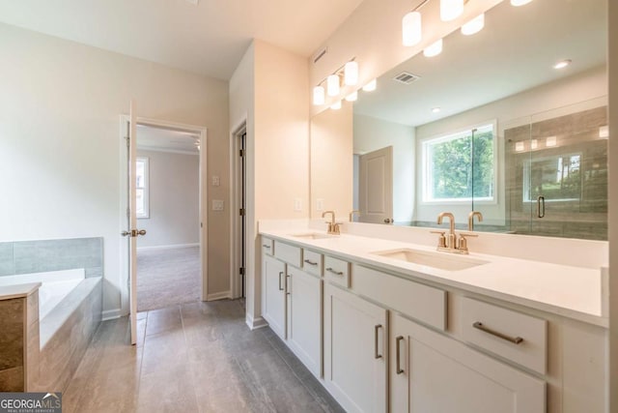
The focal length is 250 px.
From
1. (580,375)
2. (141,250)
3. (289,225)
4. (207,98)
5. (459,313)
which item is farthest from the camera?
(141,250)

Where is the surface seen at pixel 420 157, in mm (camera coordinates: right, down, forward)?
(694, -306, 1546)

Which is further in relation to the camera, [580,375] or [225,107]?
[225,107]

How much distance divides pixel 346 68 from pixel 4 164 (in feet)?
9.91

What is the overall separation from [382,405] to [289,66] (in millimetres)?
2641

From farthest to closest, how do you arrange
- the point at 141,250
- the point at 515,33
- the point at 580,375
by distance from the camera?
the point at 141,250
the point at 515,33
the point at 580,375

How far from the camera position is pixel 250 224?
2.34 meters

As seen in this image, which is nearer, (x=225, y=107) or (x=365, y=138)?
(x=365, y=138)

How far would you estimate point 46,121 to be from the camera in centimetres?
227

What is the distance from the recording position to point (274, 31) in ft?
7.11

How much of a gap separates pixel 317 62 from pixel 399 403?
103 inches

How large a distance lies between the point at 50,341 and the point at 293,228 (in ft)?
5.61

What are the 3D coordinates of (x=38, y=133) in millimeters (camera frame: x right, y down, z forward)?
(-2439, -652, 2238)

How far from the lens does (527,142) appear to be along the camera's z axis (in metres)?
1.09

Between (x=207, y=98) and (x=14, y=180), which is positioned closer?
(x=14, y=180)

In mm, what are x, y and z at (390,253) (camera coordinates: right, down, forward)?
(443, 257, 1351)

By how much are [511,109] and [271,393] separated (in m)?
1.94

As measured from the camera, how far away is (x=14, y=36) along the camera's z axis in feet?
7.12

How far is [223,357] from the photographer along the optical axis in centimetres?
181

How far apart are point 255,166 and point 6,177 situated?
7.03 ft

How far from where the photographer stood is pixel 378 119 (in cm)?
188

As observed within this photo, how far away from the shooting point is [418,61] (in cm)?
153

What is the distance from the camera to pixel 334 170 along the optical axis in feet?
7.54
